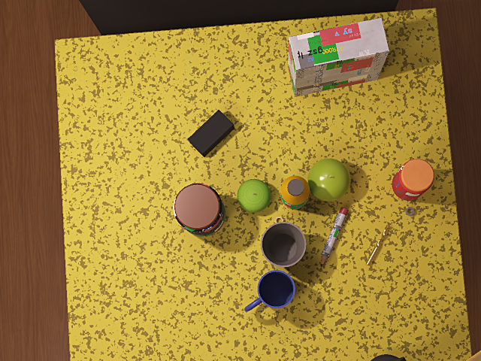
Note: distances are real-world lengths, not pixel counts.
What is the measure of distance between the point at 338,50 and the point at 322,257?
1.347ft

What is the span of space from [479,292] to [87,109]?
4.068ft

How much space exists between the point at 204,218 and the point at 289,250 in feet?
0.715

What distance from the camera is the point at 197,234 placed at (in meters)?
1.839

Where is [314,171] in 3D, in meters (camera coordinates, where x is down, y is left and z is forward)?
(-0.018, -0.140, 1.849)

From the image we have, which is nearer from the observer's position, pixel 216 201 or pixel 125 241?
pixel 216 201

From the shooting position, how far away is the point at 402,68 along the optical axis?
76.10 inches

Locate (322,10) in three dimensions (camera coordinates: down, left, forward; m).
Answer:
(-0.445, -0.215, 2.554)

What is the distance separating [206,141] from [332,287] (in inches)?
14.68

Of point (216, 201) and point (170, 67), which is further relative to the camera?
point (170, 67)

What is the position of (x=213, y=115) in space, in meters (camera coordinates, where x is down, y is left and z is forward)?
(-0.126, 0.053, 1.891)

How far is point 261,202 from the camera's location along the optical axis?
73.04 inches

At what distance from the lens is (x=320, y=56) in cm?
171.6

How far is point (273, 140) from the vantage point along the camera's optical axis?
192.5cm

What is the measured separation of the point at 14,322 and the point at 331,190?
3.918ft

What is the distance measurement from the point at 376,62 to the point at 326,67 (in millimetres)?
104

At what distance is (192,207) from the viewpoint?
176.4cm

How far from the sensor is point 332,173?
1835 mm

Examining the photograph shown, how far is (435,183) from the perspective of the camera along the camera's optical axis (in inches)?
74.82

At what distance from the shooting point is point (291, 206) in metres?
1.854
